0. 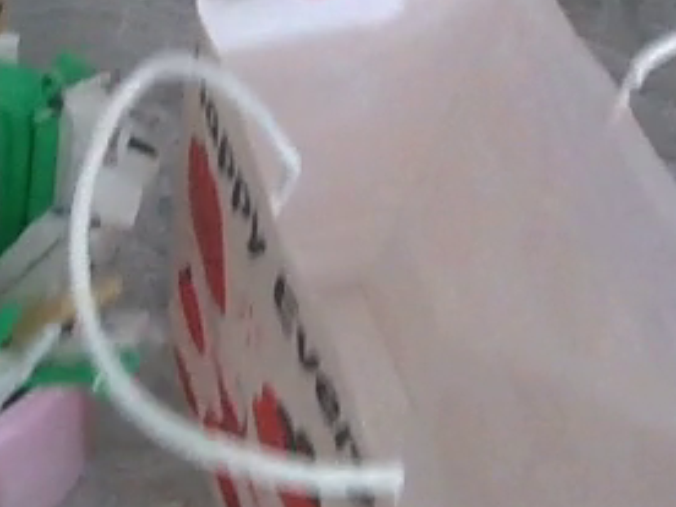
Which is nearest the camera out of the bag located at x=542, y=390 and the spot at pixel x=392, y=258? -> The bag located at x=542, y=390
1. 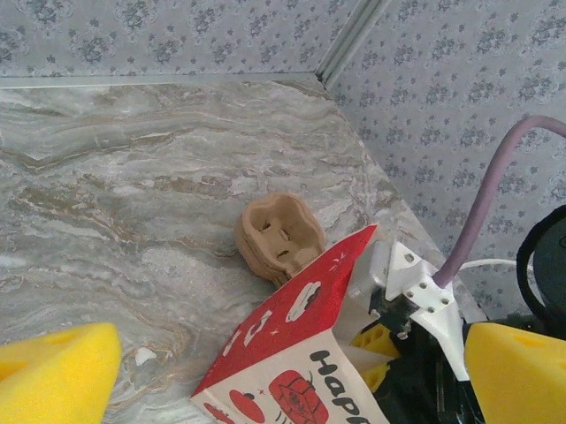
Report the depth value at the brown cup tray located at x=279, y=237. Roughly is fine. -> Roughly 50 centimetres
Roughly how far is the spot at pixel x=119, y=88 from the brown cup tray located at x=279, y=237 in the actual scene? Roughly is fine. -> Roughly 36 centimetres
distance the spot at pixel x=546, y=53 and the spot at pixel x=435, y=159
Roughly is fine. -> Roughly 26 centimetres
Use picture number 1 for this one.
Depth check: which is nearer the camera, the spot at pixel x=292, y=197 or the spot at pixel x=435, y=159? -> The spot at pixel x=292, y=197
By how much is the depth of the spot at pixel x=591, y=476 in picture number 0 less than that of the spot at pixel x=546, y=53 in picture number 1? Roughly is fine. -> 21 centimetres
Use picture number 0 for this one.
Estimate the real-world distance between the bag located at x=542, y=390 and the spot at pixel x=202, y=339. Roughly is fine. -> Roughly 13 centimetres
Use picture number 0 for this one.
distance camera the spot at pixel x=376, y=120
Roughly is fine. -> Roughly 36 centimetres
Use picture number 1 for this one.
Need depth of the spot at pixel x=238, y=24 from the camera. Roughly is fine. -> Roughly 64 centimetres
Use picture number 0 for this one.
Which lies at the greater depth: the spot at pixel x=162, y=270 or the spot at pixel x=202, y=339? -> The spot at pixel x=162, y=270
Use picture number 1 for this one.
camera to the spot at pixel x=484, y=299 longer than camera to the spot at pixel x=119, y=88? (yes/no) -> Yes
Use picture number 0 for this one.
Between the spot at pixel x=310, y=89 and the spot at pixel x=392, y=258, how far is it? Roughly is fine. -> Roughly 16 centimetres
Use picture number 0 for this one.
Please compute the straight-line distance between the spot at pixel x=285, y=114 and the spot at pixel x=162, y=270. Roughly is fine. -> Roughly 20 centimetres
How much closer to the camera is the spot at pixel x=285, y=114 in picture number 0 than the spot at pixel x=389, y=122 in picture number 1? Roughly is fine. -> 48 centimetres
